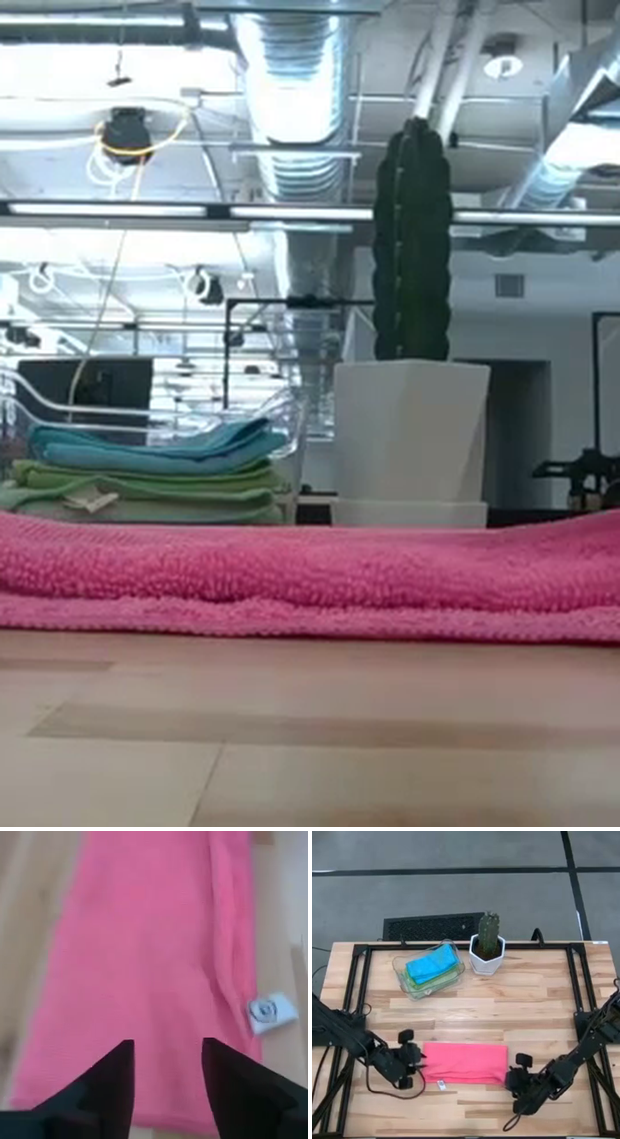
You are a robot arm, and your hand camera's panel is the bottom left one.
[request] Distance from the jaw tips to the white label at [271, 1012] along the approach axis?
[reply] About 7.9 cm, forward only.
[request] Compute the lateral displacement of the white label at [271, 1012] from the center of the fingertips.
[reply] 7.3 cm to the right or so.
